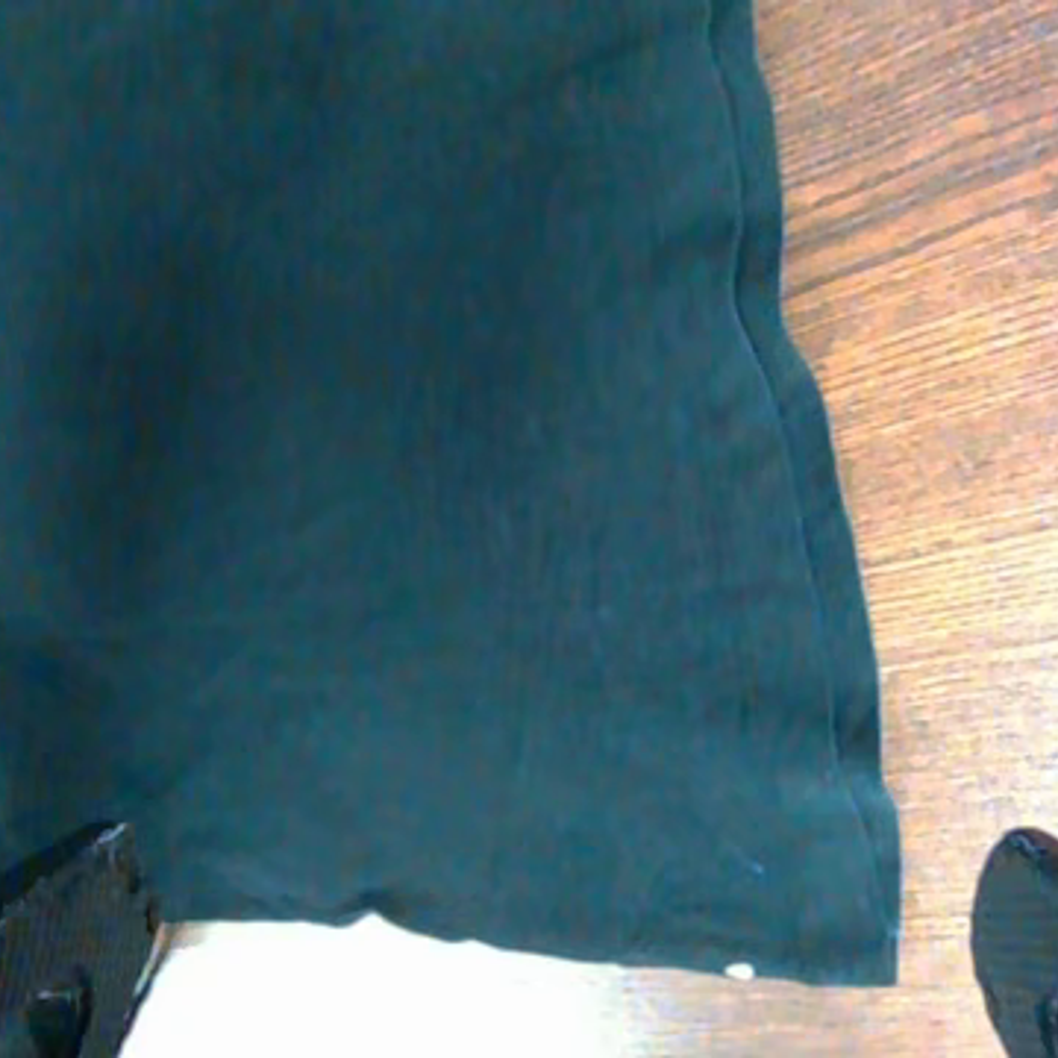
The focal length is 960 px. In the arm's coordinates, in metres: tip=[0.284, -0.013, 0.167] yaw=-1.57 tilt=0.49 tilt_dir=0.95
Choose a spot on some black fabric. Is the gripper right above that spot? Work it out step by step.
Black fabric: at (227, 395)
Going straight down, the gripper lands at: (828, 567)
Error right in the image ≈ -0.205 m
Error up in the image ≈ 0.044 m
Image right, in the arm's axes = (cos(yaw), sin(yaw)) = (cos(-1.57), sin(-1.57)) = (0.001, -1.000)
Image up, in the arm's axes = (-sin(yaw), cos(yaw)) = (1.000, 0.001)
Move = error right × image right + error up × image up = -0.205 × (0.001, -1.000) + 0.044 × (1.000, 0.001) = (0.044, 0.205) m
Target = tip + move = (0.284, -0.013) + (0.044, 0.205) = (0.328, 0.192) m
Length of the move = √(0.044² + 0.205²) = 0.210 m
Lined up (within 0.02 m)? 0.210 ≥ 0.02, so no
